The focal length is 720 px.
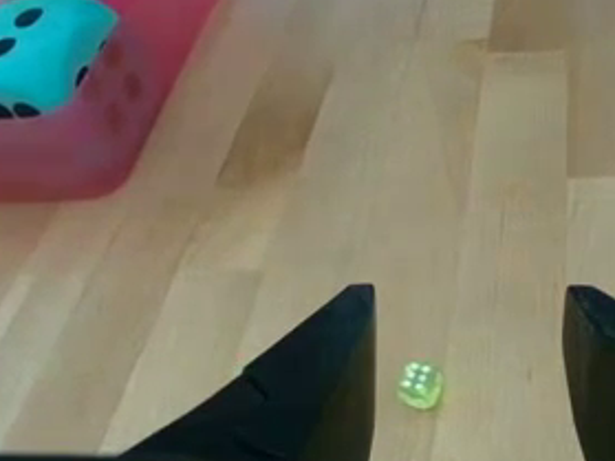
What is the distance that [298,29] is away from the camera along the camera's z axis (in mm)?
461

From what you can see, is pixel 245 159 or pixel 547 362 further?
pixel 245 159

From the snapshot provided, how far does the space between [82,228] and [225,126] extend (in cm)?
9.6

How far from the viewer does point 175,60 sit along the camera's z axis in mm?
456

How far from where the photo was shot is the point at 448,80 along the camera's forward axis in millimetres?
392

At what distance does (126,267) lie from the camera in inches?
14.58

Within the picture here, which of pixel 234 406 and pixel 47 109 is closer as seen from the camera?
pixel 234 406

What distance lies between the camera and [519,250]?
308 mm

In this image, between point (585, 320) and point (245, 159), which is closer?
point (585, 320)

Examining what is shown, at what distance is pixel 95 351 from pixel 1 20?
192 millimetres

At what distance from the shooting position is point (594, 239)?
301mm

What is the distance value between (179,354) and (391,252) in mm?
104

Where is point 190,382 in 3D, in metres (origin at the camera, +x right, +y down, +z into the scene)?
(-0.048, 0.064, 0.315)

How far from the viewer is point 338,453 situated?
0.252 feet

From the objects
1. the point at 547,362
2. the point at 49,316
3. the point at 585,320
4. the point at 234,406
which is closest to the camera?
the point at 234,406

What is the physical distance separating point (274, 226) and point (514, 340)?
13.5cm

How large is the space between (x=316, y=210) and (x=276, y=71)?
0.121 metres

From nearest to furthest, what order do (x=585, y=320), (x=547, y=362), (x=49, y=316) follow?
(x=585, y=320)
(x=547, y=362)
(x=49, y=316)

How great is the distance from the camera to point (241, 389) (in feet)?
0.240

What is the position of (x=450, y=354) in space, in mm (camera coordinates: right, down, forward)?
(58, 50, 285)

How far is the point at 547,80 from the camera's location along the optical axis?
371 millimetres

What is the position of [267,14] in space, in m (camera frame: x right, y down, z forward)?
(-0.026, -0.146, 0.481)

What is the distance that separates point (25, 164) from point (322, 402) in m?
0.363
